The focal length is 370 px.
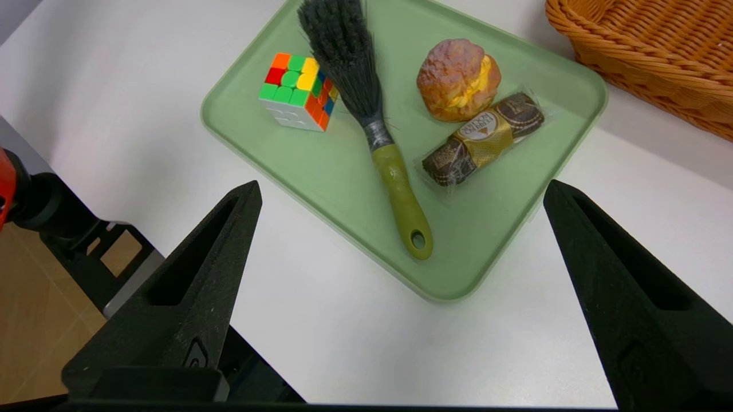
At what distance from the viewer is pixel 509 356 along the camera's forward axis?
1.015ft

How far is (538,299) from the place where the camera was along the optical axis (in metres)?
0.317

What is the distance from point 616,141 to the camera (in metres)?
0.339

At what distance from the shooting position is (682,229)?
308mm

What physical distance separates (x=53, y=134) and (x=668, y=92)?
28.27 inches

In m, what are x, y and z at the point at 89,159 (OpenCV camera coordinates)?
(-0.367, -0.064, 0.482)

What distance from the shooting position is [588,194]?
0.332 m

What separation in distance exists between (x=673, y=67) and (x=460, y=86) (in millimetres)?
154

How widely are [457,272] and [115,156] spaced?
445mm

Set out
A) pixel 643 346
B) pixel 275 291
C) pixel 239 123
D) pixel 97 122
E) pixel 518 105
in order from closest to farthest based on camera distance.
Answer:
1. pixel 643 346
2. pixel 518 105
3. pixel 275 291
4. pixel 239 123
5. pixel 97 122

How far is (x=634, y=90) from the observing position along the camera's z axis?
0.340 metres

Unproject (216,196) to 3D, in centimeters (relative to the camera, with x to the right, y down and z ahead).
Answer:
(-17.3, -1.3, 42.0)

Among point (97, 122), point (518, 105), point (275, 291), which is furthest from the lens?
point (97, 122)

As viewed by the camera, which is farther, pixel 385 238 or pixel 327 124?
pixel 327 124

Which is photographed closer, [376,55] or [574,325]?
[574,325]

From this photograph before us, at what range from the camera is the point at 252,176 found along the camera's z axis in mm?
417

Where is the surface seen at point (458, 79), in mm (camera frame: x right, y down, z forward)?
(80, -116, 334)

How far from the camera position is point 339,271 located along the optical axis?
1.191 feet

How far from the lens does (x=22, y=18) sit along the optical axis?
0.620 meters

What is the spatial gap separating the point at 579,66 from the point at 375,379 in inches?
13.78

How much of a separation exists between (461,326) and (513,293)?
5.3 centimetres

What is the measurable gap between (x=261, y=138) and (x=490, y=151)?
25.2cm

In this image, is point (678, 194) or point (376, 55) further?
point (376, 55)
